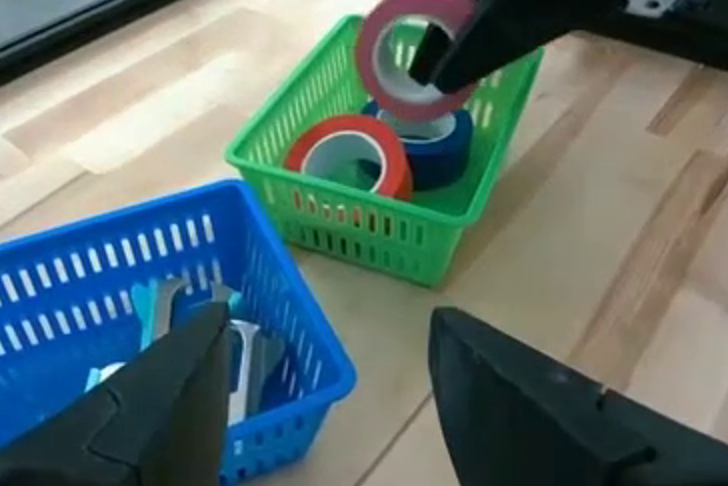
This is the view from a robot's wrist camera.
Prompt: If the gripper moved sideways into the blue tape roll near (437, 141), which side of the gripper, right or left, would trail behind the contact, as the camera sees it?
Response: Left.

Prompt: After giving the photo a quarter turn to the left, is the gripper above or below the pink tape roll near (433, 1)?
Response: Below.

